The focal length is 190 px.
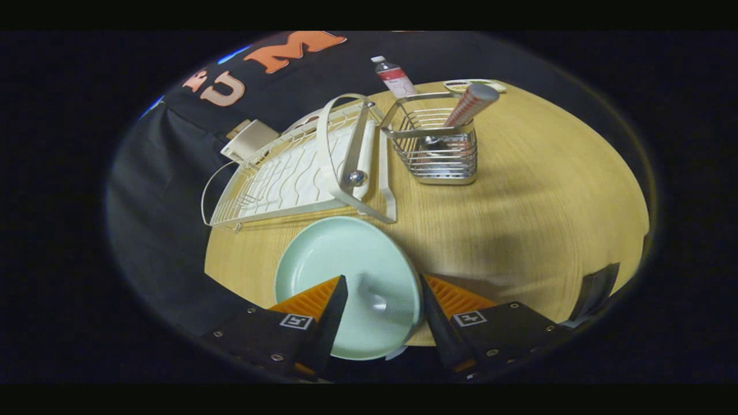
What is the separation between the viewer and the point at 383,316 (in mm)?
154

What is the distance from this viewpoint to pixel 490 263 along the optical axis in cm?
15.0

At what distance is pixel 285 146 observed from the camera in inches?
19.33

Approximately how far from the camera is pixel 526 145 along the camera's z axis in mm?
182

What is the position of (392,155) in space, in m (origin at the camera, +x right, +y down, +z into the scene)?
(0.027, -0.102, 0.270)

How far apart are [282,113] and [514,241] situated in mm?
871

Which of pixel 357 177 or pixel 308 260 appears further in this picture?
pixel 308 260

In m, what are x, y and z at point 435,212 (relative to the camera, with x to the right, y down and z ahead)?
(0.066, -0.003, 0.202)

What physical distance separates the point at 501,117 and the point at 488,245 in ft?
0.830

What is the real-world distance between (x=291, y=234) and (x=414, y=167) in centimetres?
22.6

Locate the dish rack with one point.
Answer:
(300, 167)

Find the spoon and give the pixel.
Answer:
[469,106]

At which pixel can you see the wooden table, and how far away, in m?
(530, 202), 0.153 m

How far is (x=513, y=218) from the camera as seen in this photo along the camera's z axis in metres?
0.157

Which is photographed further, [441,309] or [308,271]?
[308,271]

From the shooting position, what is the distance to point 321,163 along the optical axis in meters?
0.136

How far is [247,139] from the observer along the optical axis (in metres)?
0.485

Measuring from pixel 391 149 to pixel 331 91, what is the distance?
0.503 m

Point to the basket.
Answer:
(438, 153)

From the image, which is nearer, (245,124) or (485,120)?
(485,120)
